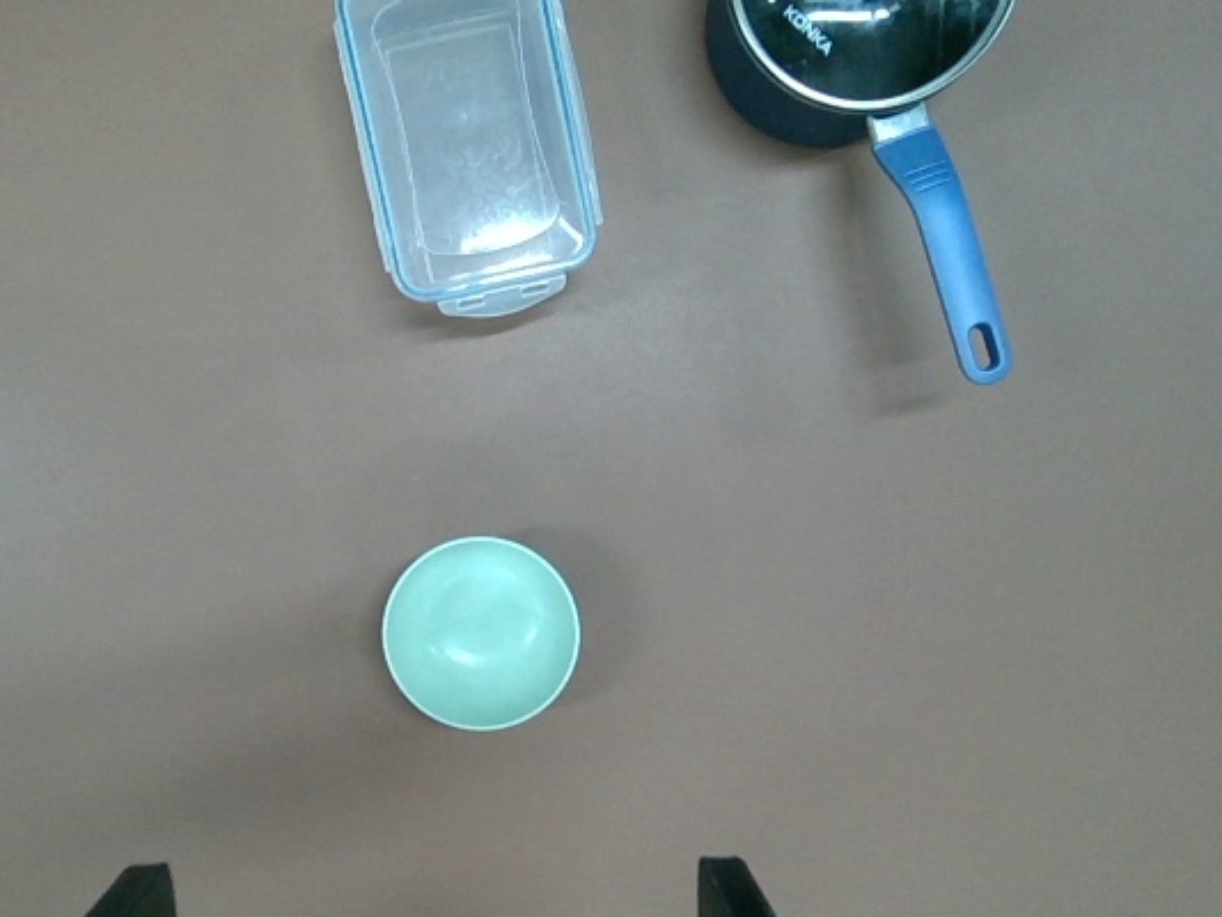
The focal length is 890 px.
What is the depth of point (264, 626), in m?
0.654
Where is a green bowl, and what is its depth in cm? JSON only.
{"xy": [482, 636], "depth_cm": 63.0}
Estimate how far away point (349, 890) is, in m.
0.675
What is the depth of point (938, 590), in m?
0.635
